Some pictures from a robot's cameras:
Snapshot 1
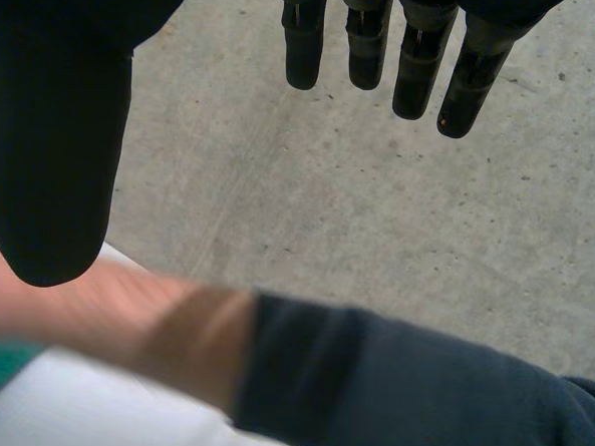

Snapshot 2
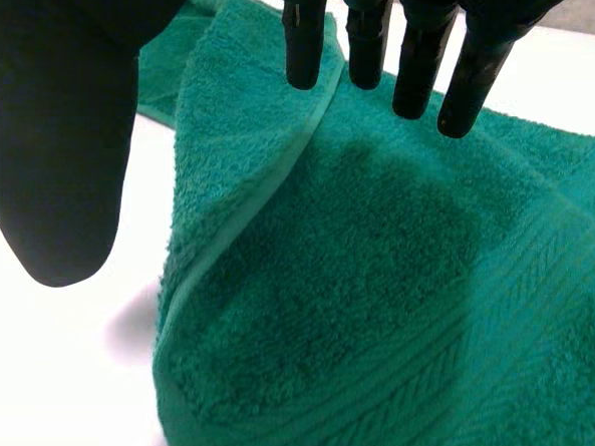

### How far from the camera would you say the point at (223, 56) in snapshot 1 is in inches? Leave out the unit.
27.1

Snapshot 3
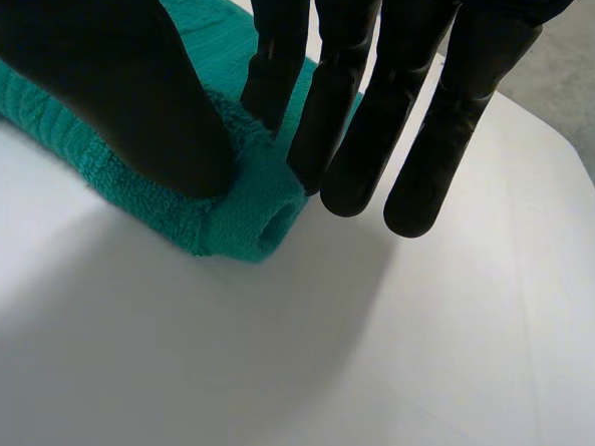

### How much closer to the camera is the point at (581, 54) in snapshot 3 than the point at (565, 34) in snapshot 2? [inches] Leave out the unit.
4.0

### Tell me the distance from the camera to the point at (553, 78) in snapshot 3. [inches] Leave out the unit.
20.8

